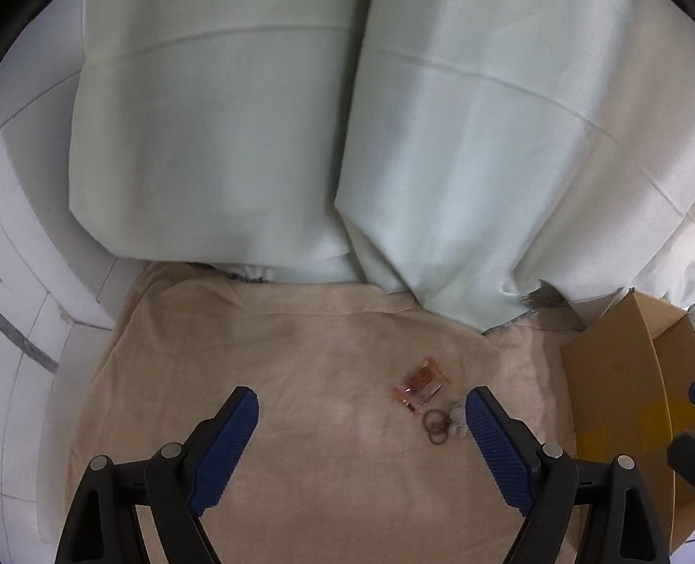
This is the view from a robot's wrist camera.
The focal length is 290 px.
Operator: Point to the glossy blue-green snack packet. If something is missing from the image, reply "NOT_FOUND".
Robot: NOT_FOUND
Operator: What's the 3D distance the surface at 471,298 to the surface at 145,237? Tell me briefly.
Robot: About 411 mm apart.
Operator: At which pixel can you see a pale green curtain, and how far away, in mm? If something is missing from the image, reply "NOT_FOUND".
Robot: 356,143, 190 mm
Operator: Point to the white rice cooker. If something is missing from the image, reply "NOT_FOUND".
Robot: NOT_FOUND
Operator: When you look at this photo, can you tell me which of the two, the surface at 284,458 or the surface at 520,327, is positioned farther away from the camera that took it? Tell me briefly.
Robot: Farther: the surface at 520,327
